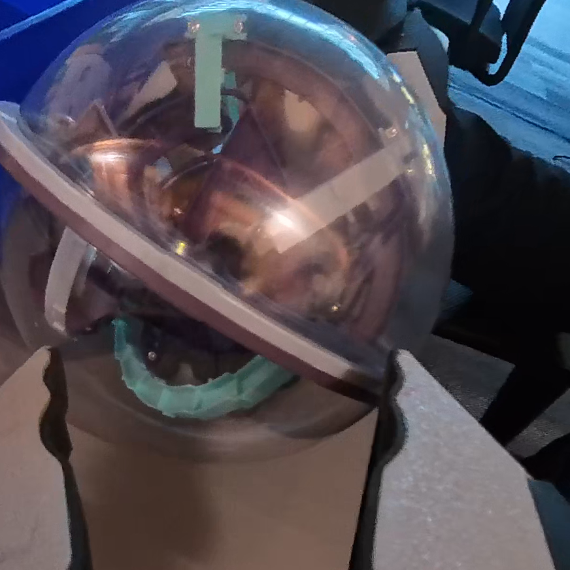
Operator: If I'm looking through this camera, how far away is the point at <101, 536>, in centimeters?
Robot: The camera is 18.3 centimeters from the point at <101, 536>.
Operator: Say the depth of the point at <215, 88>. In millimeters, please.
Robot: That's 138 millimeters.
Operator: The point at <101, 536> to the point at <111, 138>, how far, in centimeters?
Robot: Estimated: 14.4 centimeters.
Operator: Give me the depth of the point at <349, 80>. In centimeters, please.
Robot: Roughly 14.8 centimeters from the viewpoint.
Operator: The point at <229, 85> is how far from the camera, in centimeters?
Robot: It's roughly 14.0 centimeters from the lens.
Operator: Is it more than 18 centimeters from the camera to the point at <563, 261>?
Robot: yes
